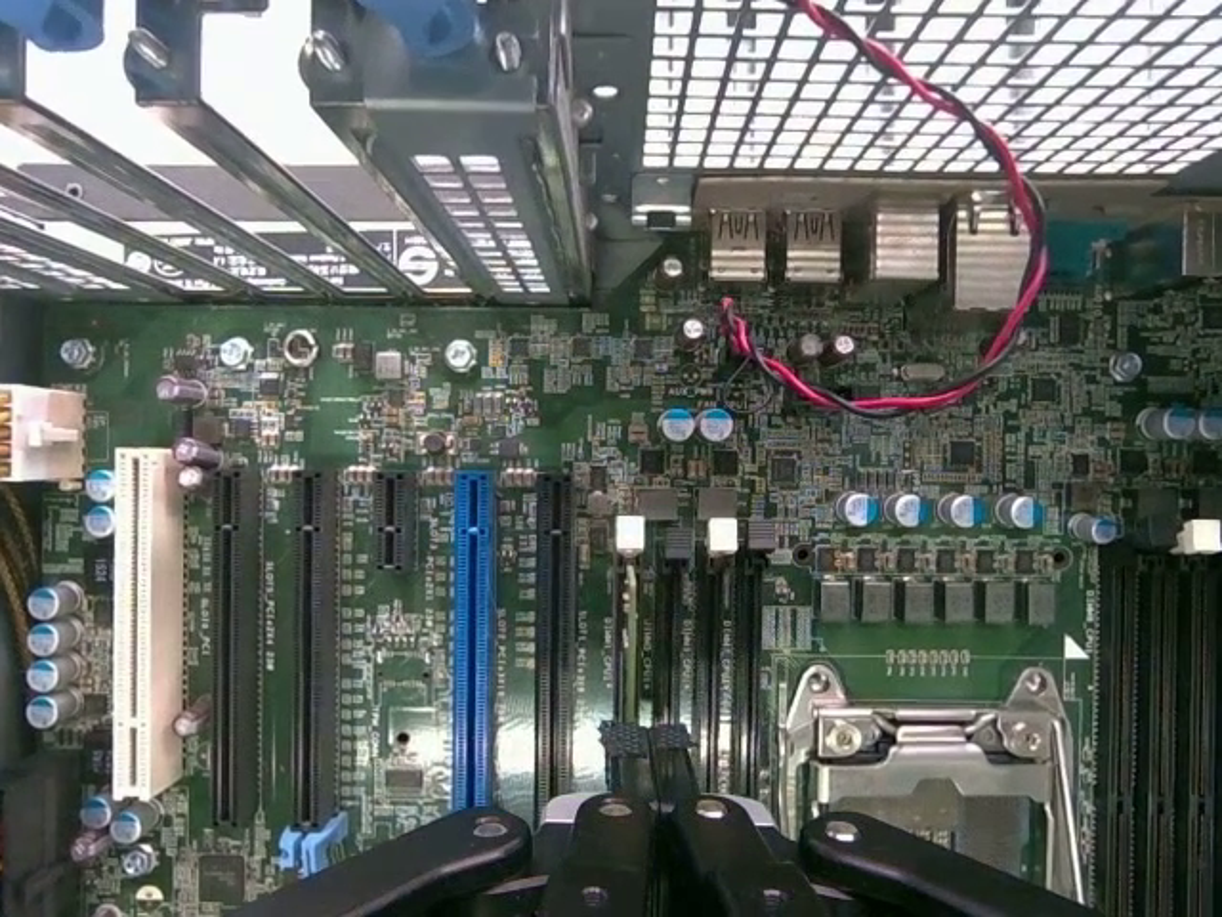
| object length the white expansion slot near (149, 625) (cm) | 8.5 |
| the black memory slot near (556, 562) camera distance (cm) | 19.1 |
